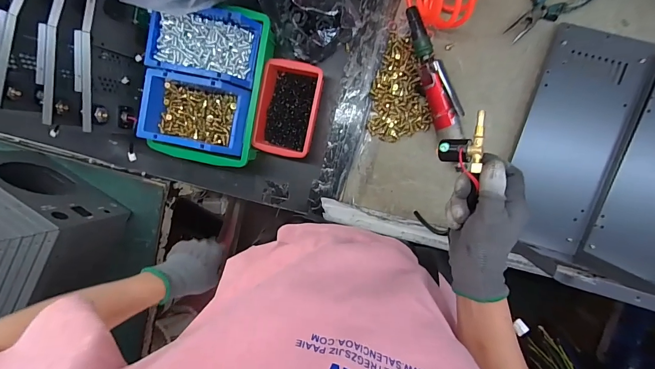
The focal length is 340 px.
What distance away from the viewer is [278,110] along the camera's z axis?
0.593 metres

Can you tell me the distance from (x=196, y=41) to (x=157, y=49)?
0.062 meters

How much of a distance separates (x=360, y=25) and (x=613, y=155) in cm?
47.0

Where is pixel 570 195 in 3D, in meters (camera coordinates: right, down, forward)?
(0.416, 0.018, 0.575)

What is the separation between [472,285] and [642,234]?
528 millimetres

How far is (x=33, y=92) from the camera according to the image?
55.3cm

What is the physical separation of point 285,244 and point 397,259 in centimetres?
14.2

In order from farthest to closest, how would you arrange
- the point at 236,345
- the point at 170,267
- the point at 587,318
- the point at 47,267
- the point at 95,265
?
the point at 587,318 > the point at 95,265 > the point at 47,267 > the point at 170,267 > the point at 236,345

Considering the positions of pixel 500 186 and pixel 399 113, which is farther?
pixel 399 113

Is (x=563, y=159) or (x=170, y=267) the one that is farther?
(x=563, y=159)

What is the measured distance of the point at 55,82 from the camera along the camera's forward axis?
50.9 centimetres

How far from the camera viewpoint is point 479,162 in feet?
1.139

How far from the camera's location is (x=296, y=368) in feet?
0.735

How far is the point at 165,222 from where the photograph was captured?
675mm

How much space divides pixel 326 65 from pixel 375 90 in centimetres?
9.8

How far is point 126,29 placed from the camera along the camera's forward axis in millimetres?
550

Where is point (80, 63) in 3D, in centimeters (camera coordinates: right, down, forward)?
(-36.2, -17.6, 49.2)

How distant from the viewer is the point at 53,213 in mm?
541

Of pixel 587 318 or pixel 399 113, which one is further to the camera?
pixel 587 318

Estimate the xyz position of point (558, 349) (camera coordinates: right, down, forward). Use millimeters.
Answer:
(579, 413, 841)

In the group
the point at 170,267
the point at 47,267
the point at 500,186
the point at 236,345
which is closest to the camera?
the point at 236,345

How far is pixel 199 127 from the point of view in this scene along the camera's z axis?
56.1cm

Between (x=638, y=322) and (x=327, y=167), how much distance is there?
3.371 ft
